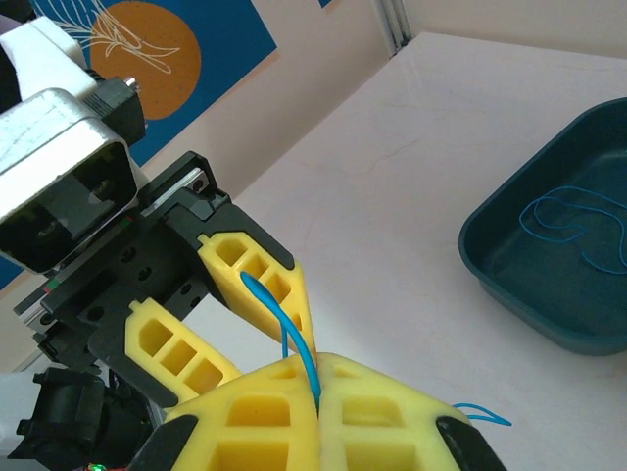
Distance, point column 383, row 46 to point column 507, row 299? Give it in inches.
25.1 inches
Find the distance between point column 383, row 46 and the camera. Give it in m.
0.778 meters
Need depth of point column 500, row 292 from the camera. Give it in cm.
32.1 centimeters
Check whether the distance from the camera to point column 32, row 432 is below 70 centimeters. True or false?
true
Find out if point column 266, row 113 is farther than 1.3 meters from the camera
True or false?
false
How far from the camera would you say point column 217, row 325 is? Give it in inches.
20.8 inches
